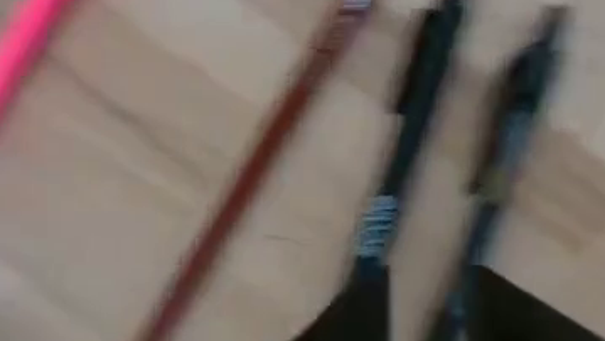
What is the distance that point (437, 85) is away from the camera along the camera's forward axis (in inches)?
5.90

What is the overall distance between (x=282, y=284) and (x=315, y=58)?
0.07m

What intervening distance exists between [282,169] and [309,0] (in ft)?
0.16

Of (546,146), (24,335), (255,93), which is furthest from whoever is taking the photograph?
(24,335)

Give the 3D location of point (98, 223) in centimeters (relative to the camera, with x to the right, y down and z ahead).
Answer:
(-6.4, 1.7, 18.3)

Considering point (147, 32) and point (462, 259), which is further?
point (147, 32)

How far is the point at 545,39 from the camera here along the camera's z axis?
0.14 metres

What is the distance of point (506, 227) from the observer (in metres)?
0.15

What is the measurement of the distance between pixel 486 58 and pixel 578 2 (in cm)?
2.8

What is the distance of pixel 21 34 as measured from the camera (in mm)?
180

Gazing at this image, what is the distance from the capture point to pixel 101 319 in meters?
0.19

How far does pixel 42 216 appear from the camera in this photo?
18.8 cm

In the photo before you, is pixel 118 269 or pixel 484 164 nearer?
pixel 484 164

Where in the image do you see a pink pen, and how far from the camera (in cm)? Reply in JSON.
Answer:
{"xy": [9, 48], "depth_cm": 18.3}

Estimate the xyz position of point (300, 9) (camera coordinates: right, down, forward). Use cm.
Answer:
(0.0, -4.6, 16.0)

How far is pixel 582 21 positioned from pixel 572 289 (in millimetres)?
75

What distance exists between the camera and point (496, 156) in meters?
0.15

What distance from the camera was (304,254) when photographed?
16.7cm
